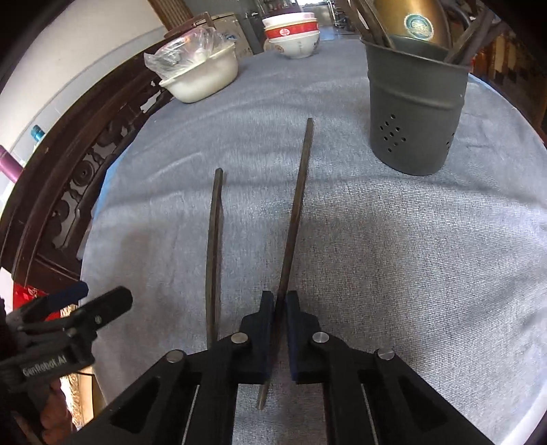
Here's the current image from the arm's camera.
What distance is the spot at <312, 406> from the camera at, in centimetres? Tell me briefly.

From the lens, the spot at <312, 406> is about 9.4 centimetres away.

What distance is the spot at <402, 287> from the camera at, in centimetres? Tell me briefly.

From the lens, the spot at <402, 287> is about 10.9 centimetres away.

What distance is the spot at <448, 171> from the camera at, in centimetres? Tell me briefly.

From the lens, the spot at <448, 171> is about 12.8 centimetres away.

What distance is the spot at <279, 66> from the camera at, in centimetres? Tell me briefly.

From the lens, the spot at <279, 66> is about 31.5 centimetres away.

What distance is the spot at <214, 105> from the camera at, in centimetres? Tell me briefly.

From the lens, the spot at <214, 105> is about 29.7 centimetres away.

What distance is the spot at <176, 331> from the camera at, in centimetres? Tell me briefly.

From the lens, the spot at <176, 331> is about 13.7 centimetres away.

